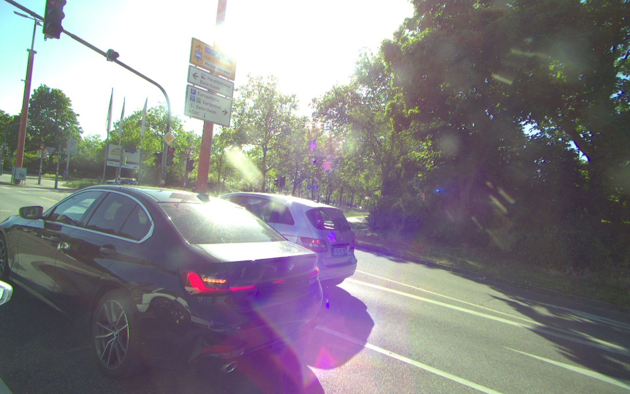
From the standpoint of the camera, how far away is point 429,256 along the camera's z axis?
12.1 metres

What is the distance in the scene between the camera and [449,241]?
45.4ft

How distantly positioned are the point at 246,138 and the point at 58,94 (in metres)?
43.9

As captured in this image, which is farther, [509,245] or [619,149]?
[509,245]

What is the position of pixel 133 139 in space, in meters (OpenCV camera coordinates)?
(-32.93, -11.43, 58.29)

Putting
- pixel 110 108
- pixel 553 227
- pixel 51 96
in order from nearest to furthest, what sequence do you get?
pixel 553 227
pixel 110 108
pixel 51 96

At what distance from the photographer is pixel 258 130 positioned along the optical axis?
110 ft

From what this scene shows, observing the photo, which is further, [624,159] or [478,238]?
[478,238]

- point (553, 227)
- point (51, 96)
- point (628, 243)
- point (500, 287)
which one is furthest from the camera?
point (51, 96)

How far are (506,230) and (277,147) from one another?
26.6 meters

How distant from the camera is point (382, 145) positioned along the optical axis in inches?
1281

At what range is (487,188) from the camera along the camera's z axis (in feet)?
54.6

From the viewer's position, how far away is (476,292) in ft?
25.6

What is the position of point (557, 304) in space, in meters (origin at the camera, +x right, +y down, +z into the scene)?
(5.67, 2.24, 7.63)

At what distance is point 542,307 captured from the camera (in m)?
7.14

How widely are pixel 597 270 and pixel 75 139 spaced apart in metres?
67.8

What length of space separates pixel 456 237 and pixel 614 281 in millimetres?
5094

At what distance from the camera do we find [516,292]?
8637mm

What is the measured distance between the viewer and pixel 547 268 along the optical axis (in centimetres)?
1104

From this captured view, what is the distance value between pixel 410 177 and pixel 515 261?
593 centimetres

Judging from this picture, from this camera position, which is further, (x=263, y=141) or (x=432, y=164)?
(x=263, y=141)

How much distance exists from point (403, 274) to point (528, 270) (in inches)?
212

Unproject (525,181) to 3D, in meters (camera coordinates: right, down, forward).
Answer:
(9.67, -1.10, 15.01)
